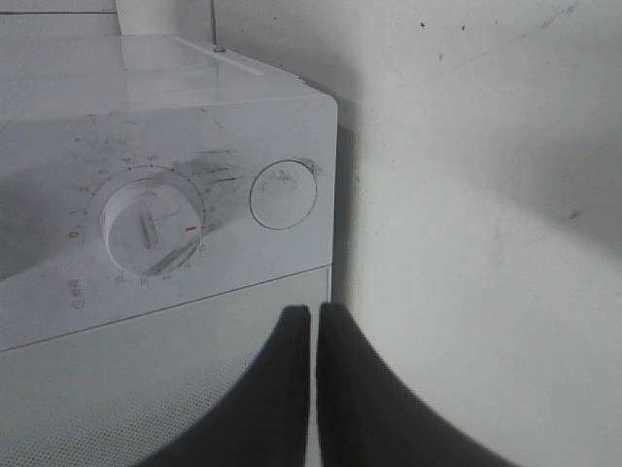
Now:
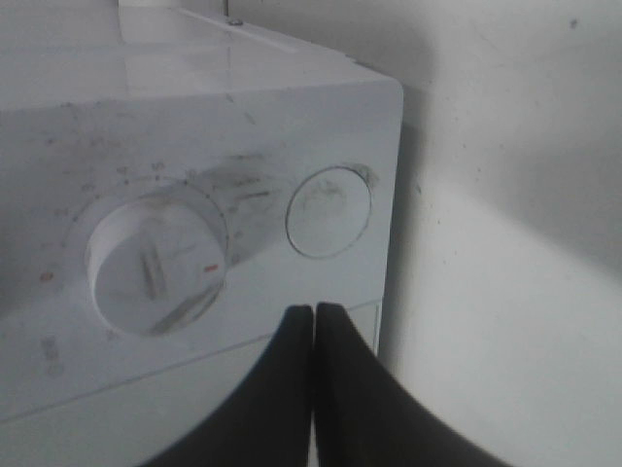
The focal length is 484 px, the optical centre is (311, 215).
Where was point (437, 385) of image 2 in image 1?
[377, 335]
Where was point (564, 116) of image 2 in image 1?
[439, 121]
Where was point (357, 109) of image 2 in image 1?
[300, 117]
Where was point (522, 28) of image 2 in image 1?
[413, 59]
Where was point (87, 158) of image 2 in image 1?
[103, 150]
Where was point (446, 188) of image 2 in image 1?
[375, 177]
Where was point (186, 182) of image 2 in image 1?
[172, 169]
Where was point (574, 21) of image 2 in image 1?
[441, 56]
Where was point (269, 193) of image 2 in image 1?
[235, 178]
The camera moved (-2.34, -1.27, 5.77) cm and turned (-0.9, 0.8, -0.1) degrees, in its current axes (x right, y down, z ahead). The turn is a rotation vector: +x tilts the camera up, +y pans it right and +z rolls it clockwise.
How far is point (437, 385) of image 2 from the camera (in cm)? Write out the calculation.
In image 1: (377, 335)
Lens distortion: small
Corrected for the turn = (377, 335) rotated by (0.9, -0.8, 0.1) degrees = (370, 327)
Disparity in x = 370 - 437 = -67 px
Pixels from centre = 370 - 311 = 59 px
Depth = (focal length × move right - pixels from centre × move ahead) / disparity = (484 × (-2.34) - 59 × 5.77) / (-67) = (-1132.56 - 340.43) / (-67) = -1472.99 / (-67) = 22.0 cm
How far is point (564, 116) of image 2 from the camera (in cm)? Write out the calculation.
In image 1: (439, 121)
Lens distortion: small
Corrected for the turn = (439, 121) rotated by (0.9, -0.8, 0.1) degrees = (432, 114)
Disparity in x = 432 - 564 = -132 px
Pixels from centre = 432 - 311 = 121 px
Depth = (focal length × move right - pixels from centre × move ahead) / disparity = (484 × (-2.34) - 121 × 5.77) / (-132) = (-1132.56 - 698.17) / (-132) = -1830.73 / (-132) = 13.9 cm
